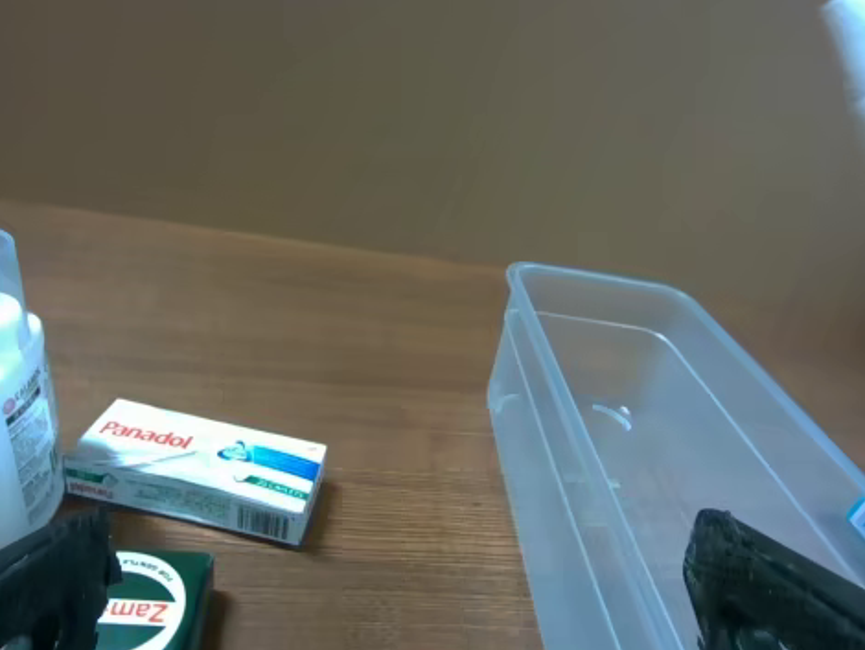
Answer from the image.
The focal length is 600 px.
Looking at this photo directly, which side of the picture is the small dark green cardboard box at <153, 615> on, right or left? left
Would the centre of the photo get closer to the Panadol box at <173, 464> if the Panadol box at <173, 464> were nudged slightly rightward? yes
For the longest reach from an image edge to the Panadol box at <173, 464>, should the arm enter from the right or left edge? right
